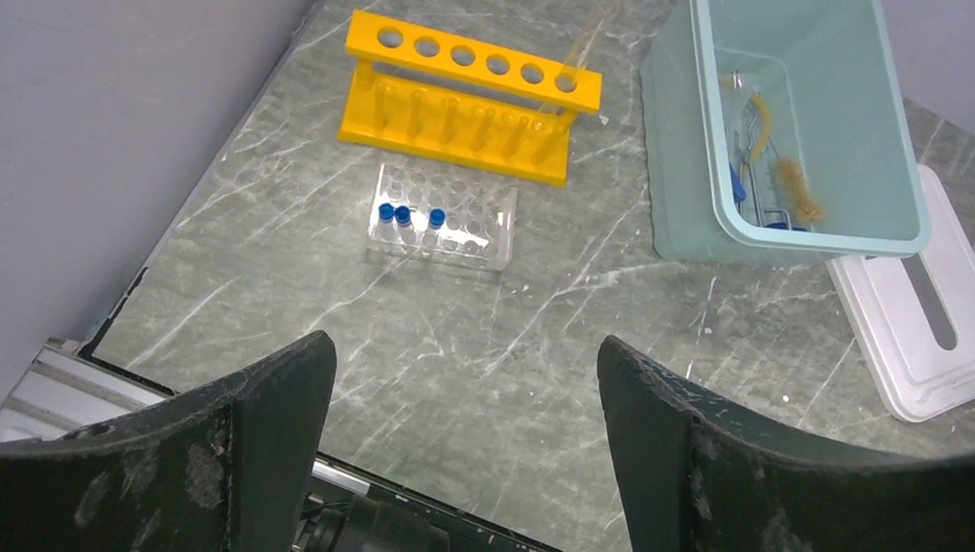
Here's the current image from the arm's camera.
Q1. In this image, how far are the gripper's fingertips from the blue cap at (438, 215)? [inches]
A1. My estimate: 10.3 in.

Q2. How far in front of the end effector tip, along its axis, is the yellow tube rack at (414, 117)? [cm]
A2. Approx. 32.7 cm.

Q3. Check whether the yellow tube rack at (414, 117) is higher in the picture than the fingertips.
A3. Yes.

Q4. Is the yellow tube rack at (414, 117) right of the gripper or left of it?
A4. I'd say left.

